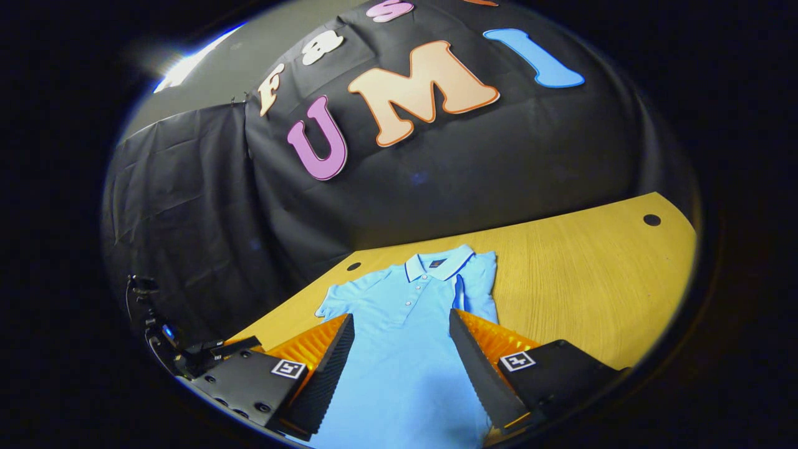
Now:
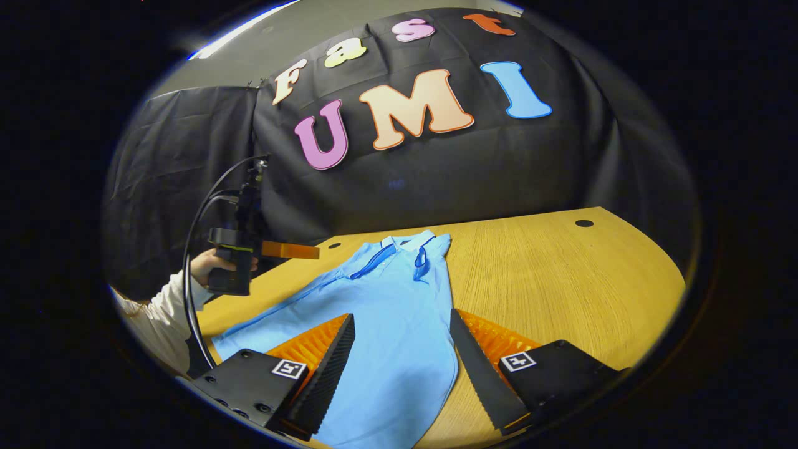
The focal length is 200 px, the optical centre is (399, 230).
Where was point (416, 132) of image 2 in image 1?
[428, 117]
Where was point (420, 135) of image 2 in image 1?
[434, 119]
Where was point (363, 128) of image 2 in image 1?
[360, 124]
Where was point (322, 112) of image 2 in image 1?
[309, 114]
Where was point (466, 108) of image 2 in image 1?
[484, 79]
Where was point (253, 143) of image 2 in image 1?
[251, 161]
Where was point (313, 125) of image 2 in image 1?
[304, 130]
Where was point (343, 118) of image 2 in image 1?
[334, 117]
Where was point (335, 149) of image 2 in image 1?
[333, 154]
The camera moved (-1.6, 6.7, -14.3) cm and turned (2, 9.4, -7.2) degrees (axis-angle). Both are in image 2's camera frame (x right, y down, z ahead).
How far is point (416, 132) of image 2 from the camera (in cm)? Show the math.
In image 1: (428, 117)
Lens distortion: too large to triangulate
Depth ≈ 58.7 cm
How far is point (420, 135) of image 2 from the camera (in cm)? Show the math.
In image 1: (434, 119)
Lens distortion: too large to triangulate
Depth ≈ 58.8 cm
